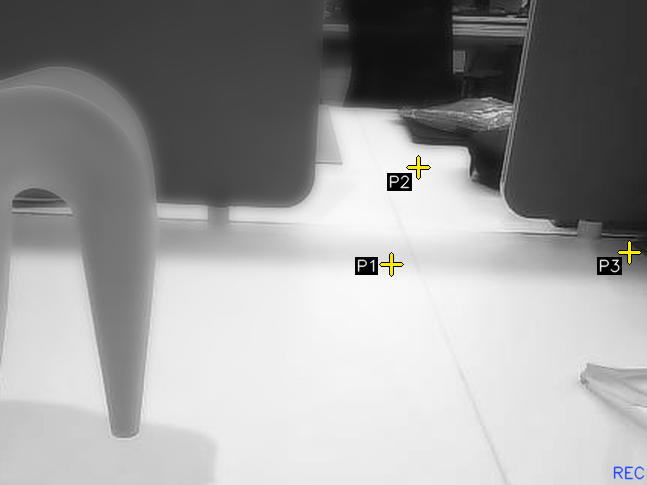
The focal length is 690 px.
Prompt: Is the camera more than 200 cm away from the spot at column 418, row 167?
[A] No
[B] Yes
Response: [A]

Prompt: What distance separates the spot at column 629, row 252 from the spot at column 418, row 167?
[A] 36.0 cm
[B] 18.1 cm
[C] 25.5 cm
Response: [A]

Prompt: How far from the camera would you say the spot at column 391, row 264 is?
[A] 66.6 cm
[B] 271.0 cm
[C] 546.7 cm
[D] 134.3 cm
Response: [A]

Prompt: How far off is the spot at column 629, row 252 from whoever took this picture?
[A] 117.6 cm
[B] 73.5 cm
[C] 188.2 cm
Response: [B]

